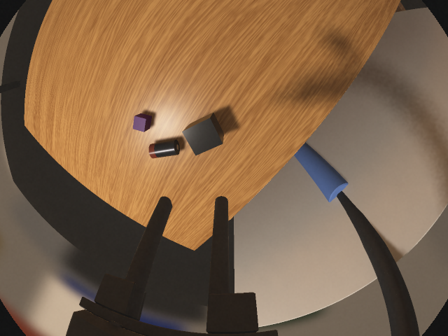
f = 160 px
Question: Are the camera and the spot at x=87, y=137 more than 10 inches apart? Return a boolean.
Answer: True

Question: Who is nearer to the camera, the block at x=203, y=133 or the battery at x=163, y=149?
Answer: The block.

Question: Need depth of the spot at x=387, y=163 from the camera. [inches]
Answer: Approximately 10.0 inches.

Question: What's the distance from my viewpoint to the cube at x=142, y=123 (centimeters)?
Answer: Approximately 28.9 centimeters.

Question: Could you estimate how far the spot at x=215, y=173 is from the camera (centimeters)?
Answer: Approximately 37.3 centimeters.

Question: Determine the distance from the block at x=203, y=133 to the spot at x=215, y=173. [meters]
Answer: Approximately 0.129 meters.

